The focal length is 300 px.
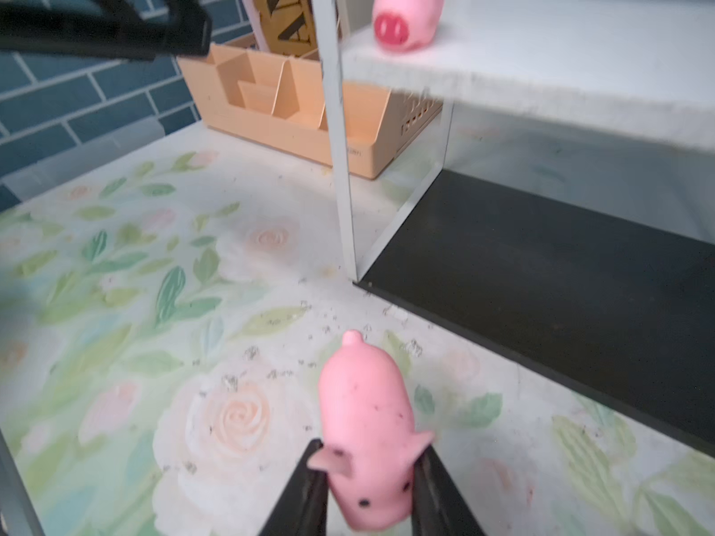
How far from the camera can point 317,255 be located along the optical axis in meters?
0.31

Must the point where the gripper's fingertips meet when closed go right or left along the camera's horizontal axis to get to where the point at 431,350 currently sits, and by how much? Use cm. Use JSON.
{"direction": "right", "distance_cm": 5.7}

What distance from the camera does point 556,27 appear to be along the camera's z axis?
0.16m

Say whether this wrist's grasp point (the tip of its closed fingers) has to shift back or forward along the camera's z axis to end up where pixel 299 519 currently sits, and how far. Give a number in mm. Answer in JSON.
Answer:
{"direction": "back", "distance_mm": 32}

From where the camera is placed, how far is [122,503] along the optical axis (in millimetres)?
181

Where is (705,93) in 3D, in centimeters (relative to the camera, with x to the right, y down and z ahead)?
(11.8, -5.6, 10.3)

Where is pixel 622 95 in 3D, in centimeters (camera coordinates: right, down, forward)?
(9.2, -5.6, 10.6)

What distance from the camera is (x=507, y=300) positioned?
0.25m

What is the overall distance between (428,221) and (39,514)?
354 mm

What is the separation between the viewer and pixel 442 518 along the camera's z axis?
0.201 ft

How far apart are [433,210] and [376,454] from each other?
284mm

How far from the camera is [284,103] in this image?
0.46 meters

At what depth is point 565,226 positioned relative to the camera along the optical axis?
30.4cm

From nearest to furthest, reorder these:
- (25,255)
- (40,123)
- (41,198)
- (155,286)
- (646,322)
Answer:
(646,322) < (155,286) < (25,255) < (41,198) < (40,123)

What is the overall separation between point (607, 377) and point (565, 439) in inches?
2.10

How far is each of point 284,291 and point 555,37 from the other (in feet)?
0.80

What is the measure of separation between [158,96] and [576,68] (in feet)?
2.10

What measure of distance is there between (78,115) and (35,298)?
325 millimetres

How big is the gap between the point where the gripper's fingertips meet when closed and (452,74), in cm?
14.1

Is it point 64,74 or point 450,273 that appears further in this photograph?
point 64,74

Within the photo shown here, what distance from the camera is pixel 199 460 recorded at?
0.637 feet

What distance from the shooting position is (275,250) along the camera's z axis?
12.39 inches

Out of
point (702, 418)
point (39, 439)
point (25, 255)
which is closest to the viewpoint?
point (702, 418)

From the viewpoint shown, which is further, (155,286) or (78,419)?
(155,286)

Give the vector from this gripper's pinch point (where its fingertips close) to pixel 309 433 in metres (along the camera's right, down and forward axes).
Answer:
(-0.033, 0.051, 0.108)

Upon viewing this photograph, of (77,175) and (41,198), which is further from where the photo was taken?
(77,175)

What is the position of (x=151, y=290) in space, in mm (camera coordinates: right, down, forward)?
(-196, 21, 288)
